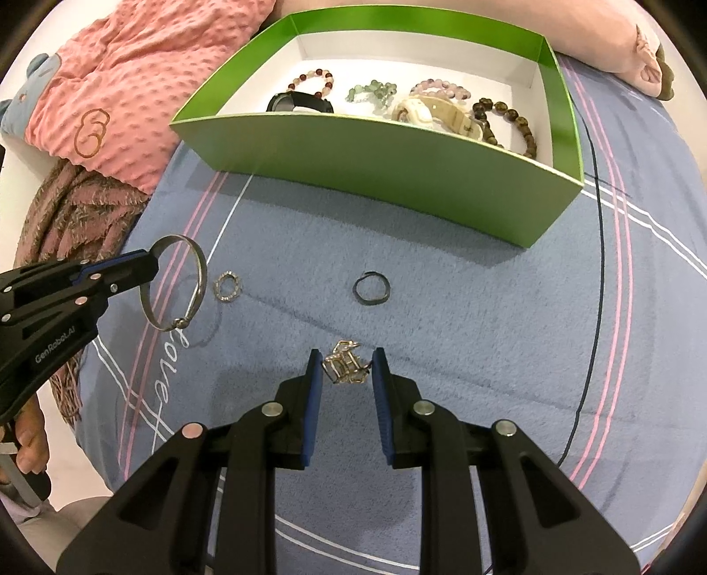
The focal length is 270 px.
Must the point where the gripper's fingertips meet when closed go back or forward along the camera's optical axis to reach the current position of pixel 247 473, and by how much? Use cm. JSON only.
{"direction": "back", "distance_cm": 7.9}

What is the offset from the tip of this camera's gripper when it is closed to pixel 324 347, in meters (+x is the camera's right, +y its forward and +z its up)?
(-0.016, 0.029, 0.001)

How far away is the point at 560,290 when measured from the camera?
136mm

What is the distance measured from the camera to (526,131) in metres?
0.156

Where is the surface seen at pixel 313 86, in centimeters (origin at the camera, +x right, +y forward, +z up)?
(-3.7, 22.5, 21.1)

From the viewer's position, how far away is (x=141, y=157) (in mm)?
200

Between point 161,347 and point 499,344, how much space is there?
0.815 ft

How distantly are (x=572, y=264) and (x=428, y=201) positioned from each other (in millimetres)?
110

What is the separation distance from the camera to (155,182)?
0.744 ft

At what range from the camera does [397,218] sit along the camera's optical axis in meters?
0.170

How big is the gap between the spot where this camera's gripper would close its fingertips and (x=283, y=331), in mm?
57

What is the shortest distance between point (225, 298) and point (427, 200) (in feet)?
0.493

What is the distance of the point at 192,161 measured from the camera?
0.236 metres

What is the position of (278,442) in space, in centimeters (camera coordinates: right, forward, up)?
(-2.0, 6.7, -4.4)

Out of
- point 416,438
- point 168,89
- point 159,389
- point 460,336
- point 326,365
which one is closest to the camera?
point 416,438

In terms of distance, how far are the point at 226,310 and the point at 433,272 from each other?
5.53 inches

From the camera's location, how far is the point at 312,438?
0.244 feet

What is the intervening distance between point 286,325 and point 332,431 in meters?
0.071

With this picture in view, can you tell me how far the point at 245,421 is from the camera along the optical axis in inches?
2.72

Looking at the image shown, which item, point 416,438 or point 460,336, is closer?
point 416,438

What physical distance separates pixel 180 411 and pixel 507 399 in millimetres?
228

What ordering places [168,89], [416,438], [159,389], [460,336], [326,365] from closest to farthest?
1. [416,438]
2. [326,365]
3. [460,336]
4. [159,389]
5. [168,89]

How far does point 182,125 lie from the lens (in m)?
0.150

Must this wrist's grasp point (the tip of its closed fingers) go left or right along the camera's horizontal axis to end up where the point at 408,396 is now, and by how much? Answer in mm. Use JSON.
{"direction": "right", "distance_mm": 19}

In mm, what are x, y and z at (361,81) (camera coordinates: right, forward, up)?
(12, 214, 207)

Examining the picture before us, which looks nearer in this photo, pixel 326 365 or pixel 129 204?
pixel 326 365

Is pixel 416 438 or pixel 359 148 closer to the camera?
pixel 416 438
